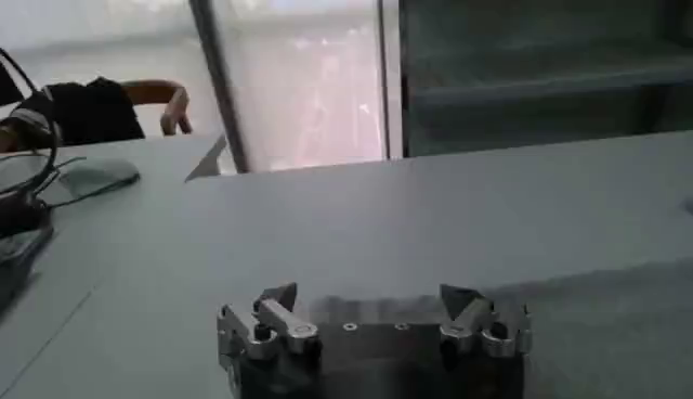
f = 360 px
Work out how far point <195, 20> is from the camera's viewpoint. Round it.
140 centimeters

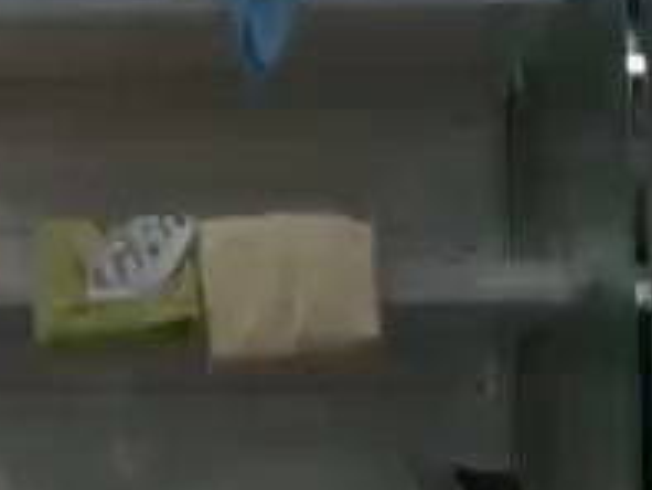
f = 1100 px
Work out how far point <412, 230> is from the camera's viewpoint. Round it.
162 centimeters

